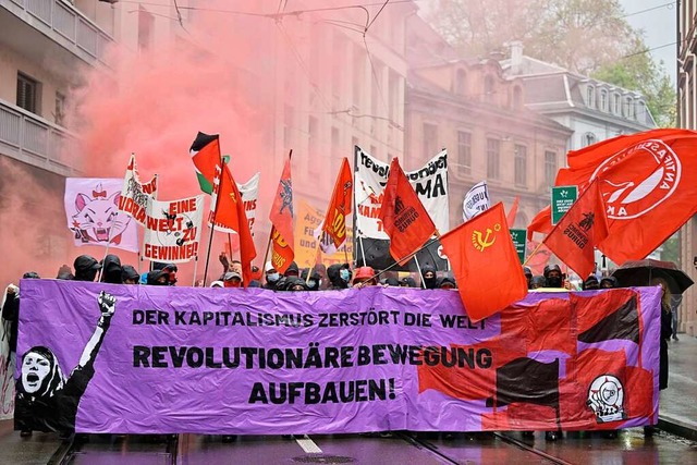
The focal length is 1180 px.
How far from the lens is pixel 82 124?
84.2 ft

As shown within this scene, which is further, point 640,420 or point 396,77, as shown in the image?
point 396,77

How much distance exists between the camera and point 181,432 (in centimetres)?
1147

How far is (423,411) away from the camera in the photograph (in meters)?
12.0

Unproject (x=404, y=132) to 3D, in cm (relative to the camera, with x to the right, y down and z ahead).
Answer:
(231, -413, 4884)

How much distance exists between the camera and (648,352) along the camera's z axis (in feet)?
41.2

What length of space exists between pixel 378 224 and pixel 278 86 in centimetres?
1865

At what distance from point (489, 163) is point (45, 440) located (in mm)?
45665

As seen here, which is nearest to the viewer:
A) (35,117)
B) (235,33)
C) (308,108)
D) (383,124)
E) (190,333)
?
(190,333)

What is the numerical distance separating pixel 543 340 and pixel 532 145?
1860 inches

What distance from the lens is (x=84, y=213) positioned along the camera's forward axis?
15.2 metres

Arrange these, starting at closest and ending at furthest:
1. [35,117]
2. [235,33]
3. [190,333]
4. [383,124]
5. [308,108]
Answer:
[190,333], [35,117], [235,33], [308,108], [383,124]

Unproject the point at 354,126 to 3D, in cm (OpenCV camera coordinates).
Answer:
(21, -362, 4053)

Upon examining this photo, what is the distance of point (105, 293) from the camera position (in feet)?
37.9

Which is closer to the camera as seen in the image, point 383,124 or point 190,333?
point 190,333

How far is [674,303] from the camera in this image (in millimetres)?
26594

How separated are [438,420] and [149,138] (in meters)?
14.6

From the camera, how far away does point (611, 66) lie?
230 ft

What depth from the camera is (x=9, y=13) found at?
843 inches

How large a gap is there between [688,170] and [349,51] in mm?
24712

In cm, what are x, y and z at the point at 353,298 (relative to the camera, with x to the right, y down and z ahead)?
(5, 68, 1217)

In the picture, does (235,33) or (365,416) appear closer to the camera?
(365,416)

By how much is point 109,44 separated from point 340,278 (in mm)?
12841
